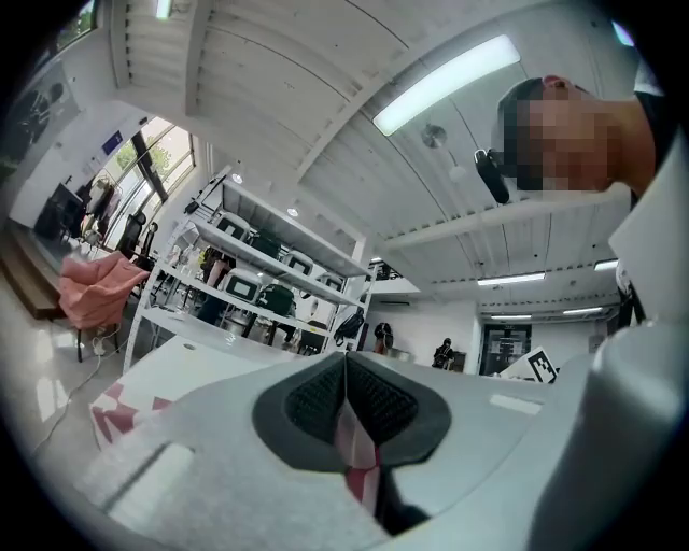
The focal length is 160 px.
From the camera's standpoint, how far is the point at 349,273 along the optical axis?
2.284 metres

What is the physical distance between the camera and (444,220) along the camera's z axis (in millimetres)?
2157

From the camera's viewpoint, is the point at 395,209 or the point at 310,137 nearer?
the point at 310,137

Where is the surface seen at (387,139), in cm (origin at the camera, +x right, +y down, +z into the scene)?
(44.7, -142.5, 140.9)

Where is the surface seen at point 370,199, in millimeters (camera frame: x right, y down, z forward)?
(389, -1106, 2294)

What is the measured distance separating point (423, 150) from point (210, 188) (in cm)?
206.8

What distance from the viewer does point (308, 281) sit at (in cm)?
150.6

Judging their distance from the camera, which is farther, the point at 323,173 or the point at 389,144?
the point at 323,173

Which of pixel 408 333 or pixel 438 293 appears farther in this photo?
pixel 408 333

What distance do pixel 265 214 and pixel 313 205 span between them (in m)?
1.044

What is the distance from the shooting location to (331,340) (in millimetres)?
2183

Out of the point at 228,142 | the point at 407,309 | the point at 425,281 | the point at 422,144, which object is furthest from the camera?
the point at 407,309

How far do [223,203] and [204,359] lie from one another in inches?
65.31

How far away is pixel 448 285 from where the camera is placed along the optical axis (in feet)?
12.349

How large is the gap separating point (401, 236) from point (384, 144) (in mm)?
1632

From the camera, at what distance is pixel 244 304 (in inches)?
44.60

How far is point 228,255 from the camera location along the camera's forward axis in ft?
5.200

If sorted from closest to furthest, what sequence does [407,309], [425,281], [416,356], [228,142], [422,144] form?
[422,144], [228,142], [425,281], [416,356], [407,309]

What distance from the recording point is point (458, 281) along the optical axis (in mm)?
3592

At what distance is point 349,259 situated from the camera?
6.118 ft

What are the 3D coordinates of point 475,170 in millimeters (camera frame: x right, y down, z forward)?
(1454, -1149, 1341)

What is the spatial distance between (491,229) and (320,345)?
3299 millimetres

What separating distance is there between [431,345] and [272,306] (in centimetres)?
488.9
